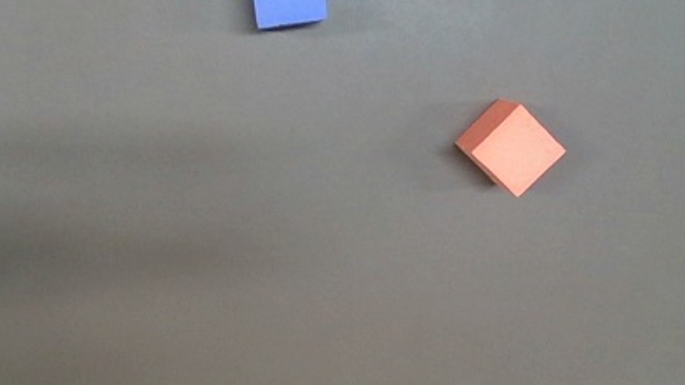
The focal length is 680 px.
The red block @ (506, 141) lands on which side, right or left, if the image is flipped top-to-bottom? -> right
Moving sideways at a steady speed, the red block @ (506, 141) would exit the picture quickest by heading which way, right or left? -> right
